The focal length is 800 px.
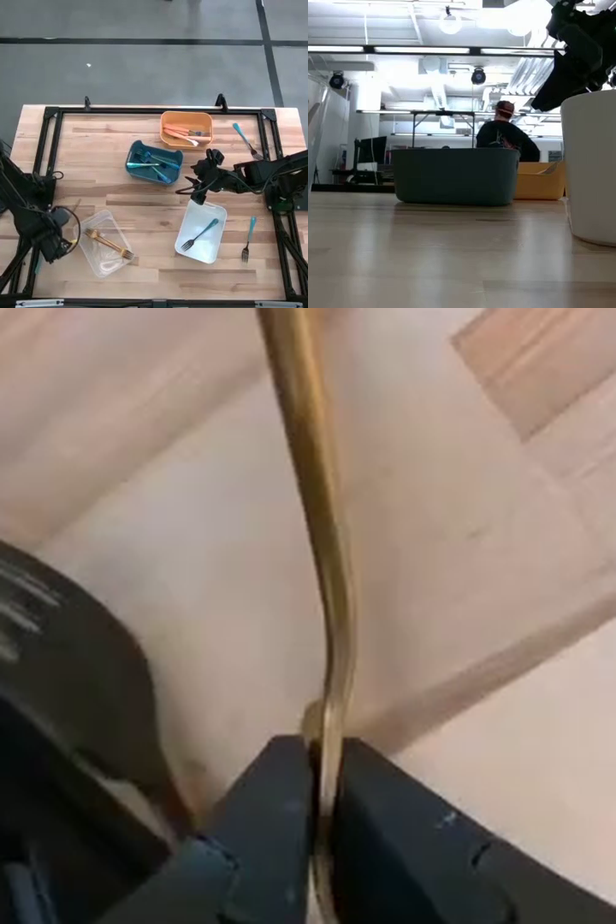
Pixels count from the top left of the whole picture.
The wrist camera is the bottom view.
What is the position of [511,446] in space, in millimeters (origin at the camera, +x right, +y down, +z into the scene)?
(25, -21, 102)

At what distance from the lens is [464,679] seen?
0.383ft

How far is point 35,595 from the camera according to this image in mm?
108

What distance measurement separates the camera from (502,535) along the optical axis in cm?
10.7

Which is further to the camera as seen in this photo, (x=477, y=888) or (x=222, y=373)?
(x=222, y=373)

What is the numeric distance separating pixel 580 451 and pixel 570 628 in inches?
0.97

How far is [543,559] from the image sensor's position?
0.109 metres

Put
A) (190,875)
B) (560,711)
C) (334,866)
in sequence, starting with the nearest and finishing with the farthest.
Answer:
(190,875) < (334,866) < (560,711)

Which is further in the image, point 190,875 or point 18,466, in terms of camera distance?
point 18,466

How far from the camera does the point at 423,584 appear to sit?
0.111 meters

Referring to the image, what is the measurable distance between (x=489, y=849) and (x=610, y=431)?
0.056 m

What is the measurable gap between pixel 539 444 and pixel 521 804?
5.6 centimetres

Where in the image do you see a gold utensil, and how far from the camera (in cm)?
[295,456], 10.4 cm

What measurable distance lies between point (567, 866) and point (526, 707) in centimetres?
3.1

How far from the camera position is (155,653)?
11.7 cm

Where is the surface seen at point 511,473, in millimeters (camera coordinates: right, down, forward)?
(26, -18, 104)

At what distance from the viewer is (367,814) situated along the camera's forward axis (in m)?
0.082

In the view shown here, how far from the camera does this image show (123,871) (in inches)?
4.75
